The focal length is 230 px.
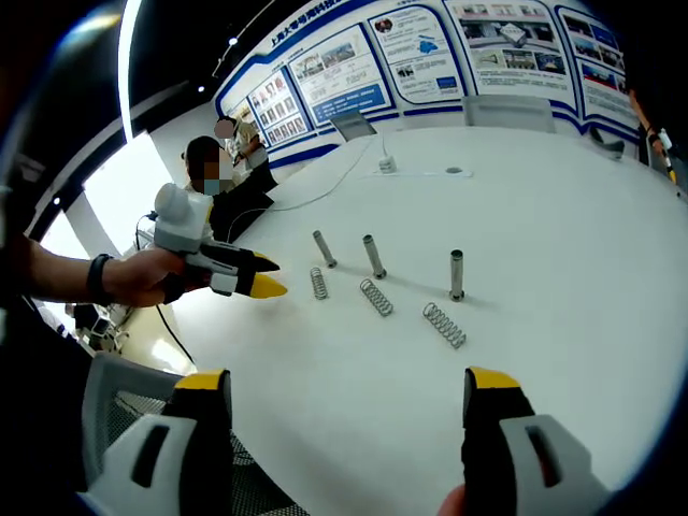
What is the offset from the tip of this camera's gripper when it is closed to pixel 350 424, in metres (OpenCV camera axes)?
(-0.002, 0.068, 0.028)

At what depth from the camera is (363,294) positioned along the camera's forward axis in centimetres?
25.9

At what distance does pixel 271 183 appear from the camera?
2.363 m

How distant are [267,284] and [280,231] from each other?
24.3 centimetres

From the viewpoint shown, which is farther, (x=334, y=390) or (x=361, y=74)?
(x=361, y=74)

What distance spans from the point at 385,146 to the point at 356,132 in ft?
4.245

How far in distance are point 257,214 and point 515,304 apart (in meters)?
0.660

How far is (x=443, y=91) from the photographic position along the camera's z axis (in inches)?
56.37

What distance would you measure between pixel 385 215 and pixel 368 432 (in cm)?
32.4

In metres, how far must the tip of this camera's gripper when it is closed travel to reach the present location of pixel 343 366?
0.082

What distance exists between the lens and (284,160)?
3294 mm

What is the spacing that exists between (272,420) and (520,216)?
0.407 m

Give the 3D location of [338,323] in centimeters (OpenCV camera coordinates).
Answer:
(-1.1, 6.2, 24.2)

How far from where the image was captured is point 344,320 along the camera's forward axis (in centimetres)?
24.1

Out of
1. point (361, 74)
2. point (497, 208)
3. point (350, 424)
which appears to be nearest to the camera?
point (350, 424)

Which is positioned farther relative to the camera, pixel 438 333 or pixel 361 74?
pixel 361 74

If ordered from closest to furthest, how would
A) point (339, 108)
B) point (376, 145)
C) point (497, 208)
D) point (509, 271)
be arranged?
point (509, 271) → point (497, 208) → point (376, 145) → point (339, 108)

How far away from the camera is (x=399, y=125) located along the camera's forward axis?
6.421ft

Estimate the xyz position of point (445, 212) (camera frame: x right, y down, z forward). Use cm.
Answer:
(15.3, -8.6, 32.7)

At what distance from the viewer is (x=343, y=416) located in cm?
16.1

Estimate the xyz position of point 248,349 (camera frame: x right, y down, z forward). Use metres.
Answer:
(-0.126, 0.105, 0.252)

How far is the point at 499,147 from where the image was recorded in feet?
1.569

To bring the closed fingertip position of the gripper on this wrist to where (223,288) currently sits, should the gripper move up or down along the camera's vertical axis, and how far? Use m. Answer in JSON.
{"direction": "up", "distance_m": 0.037}

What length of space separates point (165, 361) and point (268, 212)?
1.927 m

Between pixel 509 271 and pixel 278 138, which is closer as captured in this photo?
pixel 509 271

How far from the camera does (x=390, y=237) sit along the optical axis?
0.327m

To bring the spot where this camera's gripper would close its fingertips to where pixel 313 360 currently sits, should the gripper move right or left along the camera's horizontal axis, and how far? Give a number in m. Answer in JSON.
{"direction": "left", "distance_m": 0.040}
